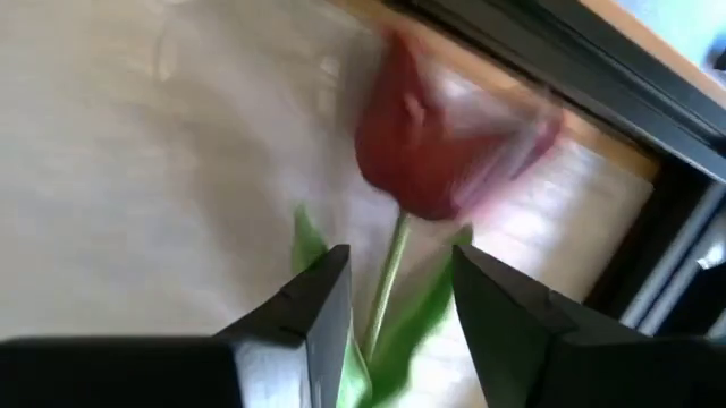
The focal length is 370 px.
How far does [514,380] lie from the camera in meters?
0.070

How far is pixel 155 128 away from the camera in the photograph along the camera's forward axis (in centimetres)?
10.2

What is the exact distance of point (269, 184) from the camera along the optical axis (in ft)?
0.375

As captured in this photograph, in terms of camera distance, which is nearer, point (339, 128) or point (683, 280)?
point (339, 128)

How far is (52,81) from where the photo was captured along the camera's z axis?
3.69 inches

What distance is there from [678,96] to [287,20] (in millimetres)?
133

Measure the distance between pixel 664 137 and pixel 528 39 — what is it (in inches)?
2.65

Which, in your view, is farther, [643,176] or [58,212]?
[643,176]

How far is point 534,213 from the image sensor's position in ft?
0.459

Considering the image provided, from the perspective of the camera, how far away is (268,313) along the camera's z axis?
0.218ft

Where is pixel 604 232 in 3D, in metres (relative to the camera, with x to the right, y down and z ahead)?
(0.100, 0.013, 0.150)

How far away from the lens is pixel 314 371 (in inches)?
2.71

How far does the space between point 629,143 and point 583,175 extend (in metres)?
0.021

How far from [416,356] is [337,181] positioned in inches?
2.99

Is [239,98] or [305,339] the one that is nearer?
[305,339]

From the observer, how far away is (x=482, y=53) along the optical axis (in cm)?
11.2

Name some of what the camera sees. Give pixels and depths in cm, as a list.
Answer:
- dark red tulip (425,153): 11.0 cm

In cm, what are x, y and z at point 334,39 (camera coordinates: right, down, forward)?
(-0.8, -4.7, 10.6)
